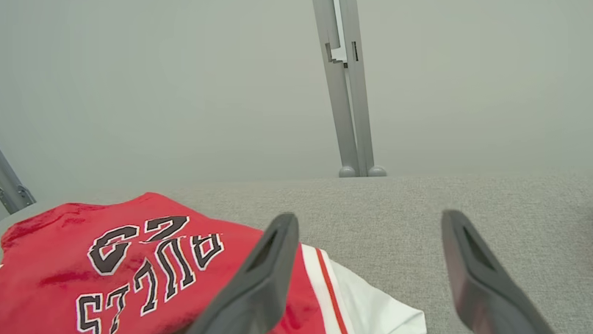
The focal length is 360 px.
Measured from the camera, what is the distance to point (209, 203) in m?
0.503

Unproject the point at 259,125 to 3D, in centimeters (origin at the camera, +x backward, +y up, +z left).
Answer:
(-84.1, 9.1, 7.7)

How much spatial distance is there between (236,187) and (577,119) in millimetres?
614

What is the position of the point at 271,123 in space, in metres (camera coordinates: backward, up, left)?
(-0.829, 0.095, 0.050)

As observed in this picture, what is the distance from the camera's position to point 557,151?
0.636 m

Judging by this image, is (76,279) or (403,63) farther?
(403,63)

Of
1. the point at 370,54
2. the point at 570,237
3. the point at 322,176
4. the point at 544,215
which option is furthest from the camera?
the point at 322,176

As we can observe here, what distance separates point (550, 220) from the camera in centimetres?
31.9

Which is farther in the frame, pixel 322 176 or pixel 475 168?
pixel 322 176

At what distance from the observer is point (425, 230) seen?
1.137 feet

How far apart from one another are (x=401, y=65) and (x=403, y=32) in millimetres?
58

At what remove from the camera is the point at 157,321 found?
0.268 metres

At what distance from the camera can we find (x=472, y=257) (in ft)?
0.272

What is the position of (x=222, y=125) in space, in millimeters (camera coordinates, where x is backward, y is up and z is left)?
(-872, 92, 162)

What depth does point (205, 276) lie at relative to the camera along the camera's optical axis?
293 mm

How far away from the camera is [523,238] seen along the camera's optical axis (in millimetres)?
305

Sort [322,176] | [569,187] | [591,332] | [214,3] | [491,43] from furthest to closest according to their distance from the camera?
[322,176] > [214,3] > [491,43] > [569,187] > [591,332]

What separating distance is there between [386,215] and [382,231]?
33mm

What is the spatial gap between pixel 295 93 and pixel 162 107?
0.325 metres

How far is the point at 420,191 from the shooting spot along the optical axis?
42.5 cm

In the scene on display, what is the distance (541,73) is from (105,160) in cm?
103.7

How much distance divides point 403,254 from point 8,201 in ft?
4.181

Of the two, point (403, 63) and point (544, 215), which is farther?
point (403, 63)
